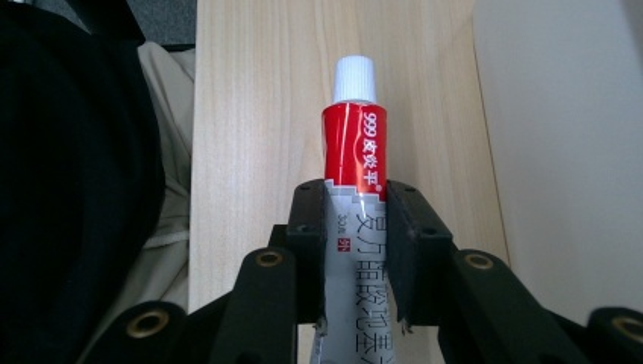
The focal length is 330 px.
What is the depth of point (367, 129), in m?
0.11
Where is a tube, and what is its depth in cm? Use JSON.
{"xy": [354, 340], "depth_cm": 8.7}
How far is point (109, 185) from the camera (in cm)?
23.1
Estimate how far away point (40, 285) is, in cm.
20.1
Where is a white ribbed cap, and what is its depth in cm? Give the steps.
Location: (354, 72)
Opposite edges: (335, 78), (373, 78)
Apparent size = 373 − 335 = 38 px
Real size ≈ 1.4 cm
Distance = focal length × real size ÷ apparent size = 330 × 1.4 ÷ 38 = 12.2 cm
